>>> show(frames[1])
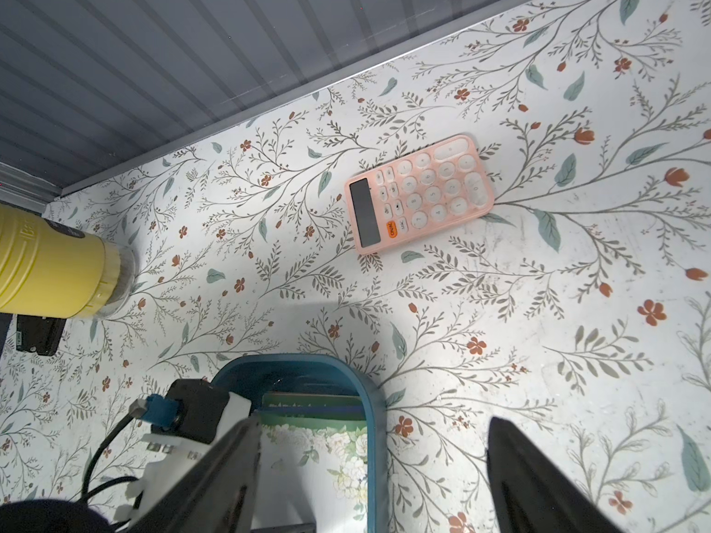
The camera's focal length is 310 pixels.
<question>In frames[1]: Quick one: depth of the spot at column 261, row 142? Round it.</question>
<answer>44 centimetres.</answer>
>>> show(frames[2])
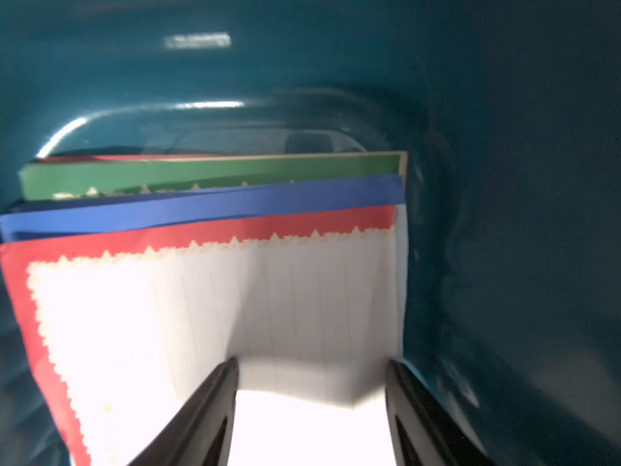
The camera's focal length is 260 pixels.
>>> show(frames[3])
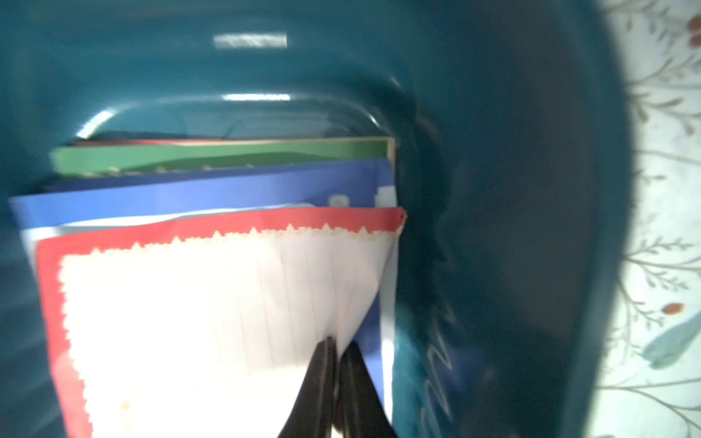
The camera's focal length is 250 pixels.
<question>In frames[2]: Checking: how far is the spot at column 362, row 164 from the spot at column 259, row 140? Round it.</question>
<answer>3 centimetres.</answer>
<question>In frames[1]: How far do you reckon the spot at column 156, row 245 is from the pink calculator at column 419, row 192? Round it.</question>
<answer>40 centimetres.</answer>
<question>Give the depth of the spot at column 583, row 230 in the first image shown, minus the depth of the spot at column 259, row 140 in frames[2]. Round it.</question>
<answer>17 centimetres.</answer>
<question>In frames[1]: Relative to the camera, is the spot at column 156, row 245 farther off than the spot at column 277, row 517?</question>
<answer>Yep.</answer>
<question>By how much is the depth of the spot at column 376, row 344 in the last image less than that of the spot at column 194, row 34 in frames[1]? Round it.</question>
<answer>31 centimetres.</answer>
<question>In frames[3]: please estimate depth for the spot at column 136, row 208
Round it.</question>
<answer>8 centimetres.</answer>
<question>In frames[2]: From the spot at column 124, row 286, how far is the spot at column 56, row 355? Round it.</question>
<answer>3 centimetres.</answer>
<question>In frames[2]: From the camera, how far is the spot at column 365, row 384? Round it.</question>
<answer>10 centimetres.</answer>
